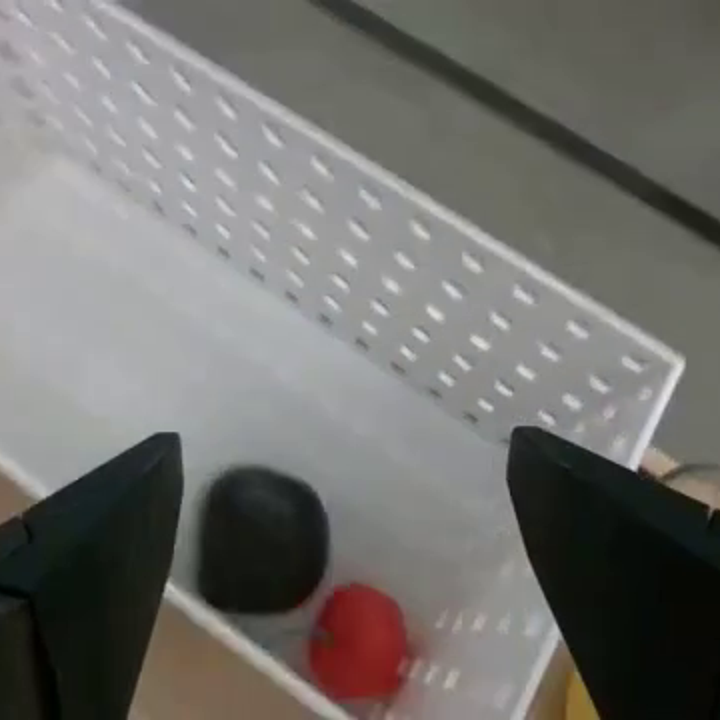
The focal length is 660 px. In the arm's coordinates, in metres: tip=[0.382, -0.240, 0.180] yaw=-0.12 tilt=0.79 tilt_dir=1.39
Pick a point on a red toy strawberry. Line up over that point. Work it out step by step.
Red toy strawberry: pixel (363, 637)
Spot straight below the gripper: (306, 566)
Gap right in the image: about 0.022 m
Gap up in the image: about -0.023 m
Image right, in the arm's axes = (cos(yaw), sin(yaw)) = (cos(-0.12), sin(-0.12)) = (0.993, -0.120)
Image up, in the arm's axes = (-sin(yaw), cos(yaw)) = (0.120, 0.993)
Move = gap right * image right + gap up * image up = 0.022 * (0.993, -0.120) + (-0.023) * (0.120, 0.993) = (0.019, -0.025) m
Target = tip + move = (0.382, -0.240) + (0.019, -0.025) = (0.401, -0.265) m
Length of the move = sqrt(0.019^2 + (-0.025)^2) = 0.031 m
Already lined up (within 0.02 m)? 0.031 >= 0.02, so no
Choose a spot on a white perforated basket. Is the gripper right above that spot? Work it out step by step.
White perforated basket: pixel (77, 239)
Spot straight below the gripper: (306, 566)
Gap right in the image: about -0.111 m
Gap up in the image: about 0.157 m
Image right, in the arm's axes = (cos(yaw), sin(yaw)) = (cos(-0.12), sin(-0.12)) = (0.993, -0.120)
Image up, in the arm's axes = (-sin(yaw), cos(yaw)) = (0.120, 0.993)
Move = gap right * image right + gap up * image up = -0.111 * (0.993, -0.120) + 0.157 * (0.120, 0.993) = (-0.091, 0.169) m
Target = tip + move = (0.382, -0.240) + (-0.091, 0.169) = (0.291, -0.071) m
Length of the move = sqrt((-0.091)^2 + 0.169^2) = 0.192 m
Lined up (within 0.02 m)? 0.192 >= 0.02, so no
